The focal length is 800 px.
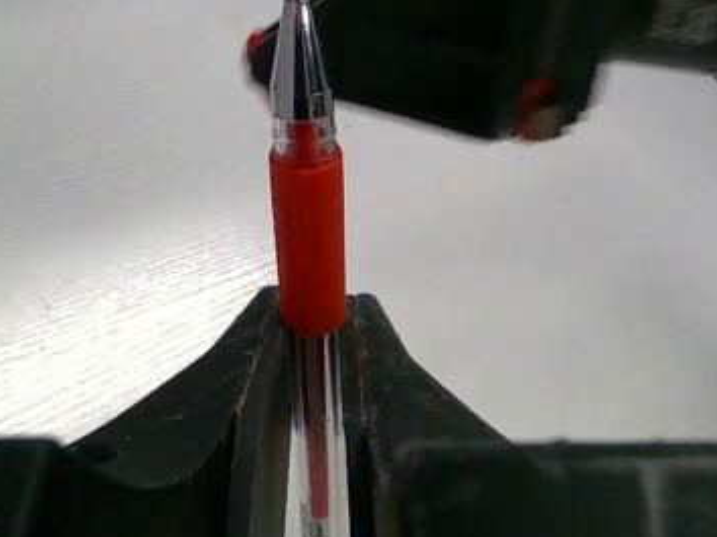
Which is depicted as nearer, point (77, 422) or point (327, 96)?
point (327, 96)

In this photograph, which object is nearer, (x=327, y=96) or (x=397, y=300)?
(x=327, y=96)

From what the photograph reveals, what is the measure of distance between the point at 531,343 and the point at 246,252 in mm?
194

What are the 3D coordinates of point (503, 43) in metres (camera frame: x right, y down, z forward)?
(0.040, -0.063, 0.218)

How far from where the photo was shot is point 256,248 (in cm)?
45.8

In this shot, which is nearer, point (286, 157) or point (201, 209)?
point (286, 157)

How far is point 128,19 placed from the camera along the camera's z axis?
0.492m

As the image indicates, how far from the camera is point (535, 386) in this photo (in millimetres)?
500

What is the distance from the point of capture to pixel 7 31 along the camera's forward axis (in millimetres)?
451

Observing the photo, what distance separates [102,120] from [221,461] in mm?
413

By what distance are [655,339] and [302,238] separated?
502 mm

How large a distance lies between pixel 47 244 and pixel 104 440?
0.353 m

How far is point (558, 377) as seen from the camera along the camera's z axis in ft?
1.677

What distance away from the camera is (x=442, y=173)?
0.549 m

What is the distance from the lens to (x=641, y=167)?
64.9 centimetres

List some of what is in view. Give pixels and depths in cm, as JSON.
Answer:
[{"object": "pen", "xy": [308, 232], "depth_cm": 11.4}]

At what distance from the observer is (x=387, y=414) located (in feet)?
0.287

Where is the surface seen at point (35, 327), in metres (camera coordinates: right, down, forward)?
(-0.157, 0.028, 0.385)
